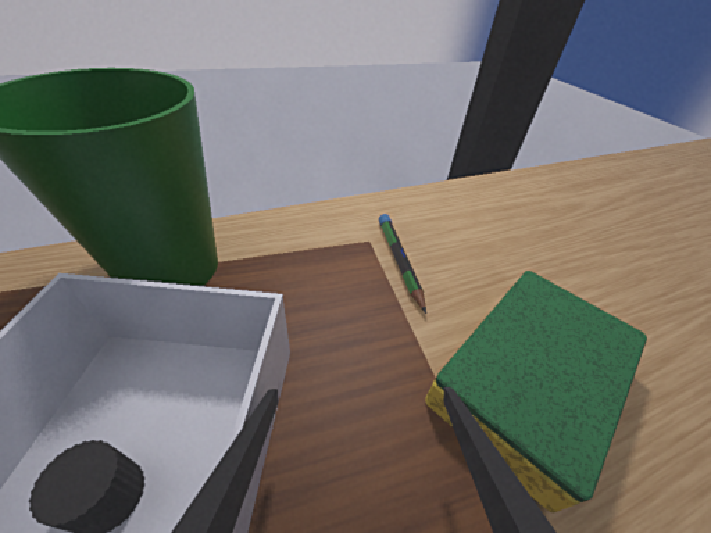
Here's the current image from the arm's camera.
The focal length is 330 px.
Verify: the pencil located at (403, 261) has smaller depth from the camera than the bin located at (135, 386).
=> no
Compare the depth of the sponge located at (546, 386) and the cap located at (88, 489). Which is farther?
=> The sponge is deeper.
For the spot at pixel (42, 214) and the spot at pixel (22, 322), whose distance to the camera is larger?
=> The more distant is the spot at pixel (42, 214).
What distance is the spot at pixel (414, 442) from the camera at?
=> 6.2in, roughly.
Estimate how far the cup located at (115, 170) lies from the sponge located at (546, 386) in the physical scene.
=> Straight line: 8.3in.
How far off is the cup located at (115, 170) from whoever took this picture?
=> It's about 5.3in away.
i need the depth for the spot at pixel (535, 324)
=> About 6.9in from the camera.
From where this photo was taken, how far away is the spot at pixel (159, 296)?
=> The depth is 6.1in.
